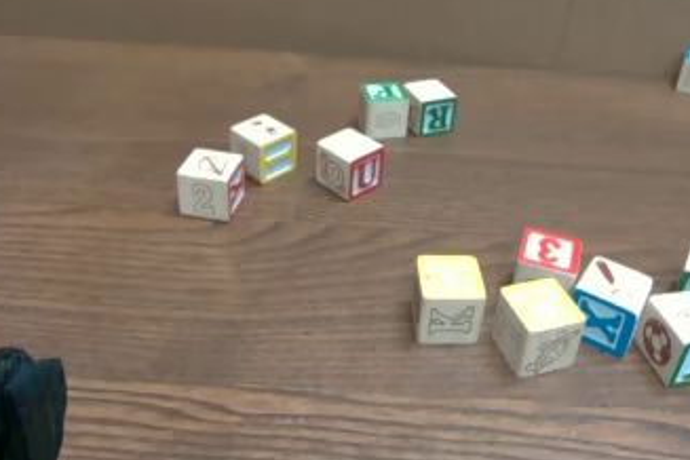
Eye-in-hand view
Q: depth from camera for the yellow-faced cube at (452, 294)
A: 12.4 in.
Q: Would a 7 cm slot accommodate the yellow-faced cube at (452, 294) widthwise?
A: Yes.
